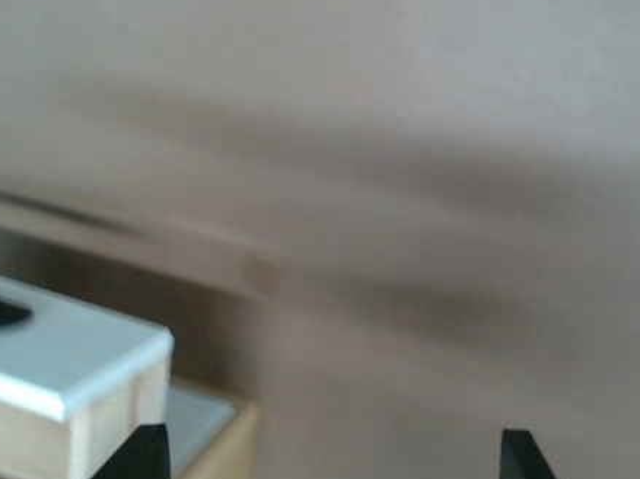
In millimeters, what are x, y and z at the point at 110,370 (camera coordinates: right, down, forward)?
(-100, 63, 280)

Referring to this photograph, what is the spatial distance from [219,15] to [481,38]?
175 millimetres

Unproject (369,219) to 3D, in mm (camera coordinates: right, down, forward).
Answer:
(34, -14, 381)

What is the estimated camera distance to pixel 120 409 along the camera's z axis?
0.300 m

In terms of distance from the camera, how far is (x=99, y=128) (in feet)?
1.423

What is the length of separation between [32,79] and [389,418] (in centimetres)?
36.8

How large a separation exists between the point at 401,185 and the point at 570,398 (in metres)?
0.183

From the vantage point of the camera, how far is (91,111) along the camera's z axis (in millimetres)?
433

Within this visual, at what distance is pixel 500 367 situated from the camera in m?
0.375

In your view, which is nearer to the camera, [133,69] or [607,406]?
[607,406]

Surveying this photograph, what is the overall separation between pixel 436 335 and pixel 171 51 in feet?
0.884

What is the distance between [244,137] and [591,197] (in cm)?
23.2

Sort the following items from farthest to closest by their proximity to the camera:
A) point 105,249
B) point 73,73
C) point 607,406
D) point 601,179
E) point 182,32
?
point 105,249, point 73,73, point 182,32, point 607,406, point 601,179

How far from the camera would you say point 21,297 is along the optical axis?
32.7cm

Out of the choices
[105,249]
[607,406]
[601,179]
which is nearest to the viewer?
[601,179]

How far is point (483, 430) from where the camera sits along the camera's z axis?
0.390 m

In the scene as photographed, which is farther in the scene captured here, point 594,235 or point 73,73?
point 73,73

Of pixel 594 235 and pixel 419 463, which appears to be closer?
pixel 594 235

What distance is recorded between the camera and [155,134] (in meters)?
0.420

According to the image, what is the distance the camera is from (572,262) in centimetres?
34.4

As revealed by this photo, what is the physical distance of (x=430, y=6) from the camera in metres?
0.337

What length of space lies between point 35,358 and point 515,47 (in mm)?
306

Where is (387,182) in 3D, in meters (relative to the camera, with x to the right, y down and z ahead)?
(0.045, -0.038, 0.372)
